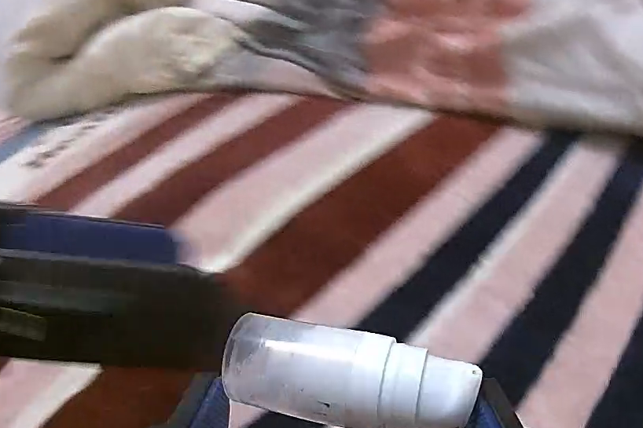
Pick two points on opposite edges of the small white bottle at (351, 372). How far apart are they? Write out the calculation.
True size ≈ 2.2 cm
Edges: (342, 427), (359, 332)
Size in pixels = √((359 - 342)² + (427 - 332)²) = 97 px
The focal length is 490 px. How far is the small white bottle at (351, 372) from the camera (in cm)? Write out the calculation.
Depth = focal length × true size / size in pixels = 490 × 2.2 / 97 = 11.1 cm
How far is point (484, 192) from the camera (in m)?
0.34
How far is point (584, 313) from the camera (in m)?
0.25
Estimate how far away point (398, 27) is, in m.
0.45
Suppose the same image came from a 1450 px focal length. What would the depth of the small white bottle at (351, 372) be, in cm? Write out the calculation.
Depth = focal length × true size / size in pixels = 1450 × 2.2 / 97 = 32.9 cm
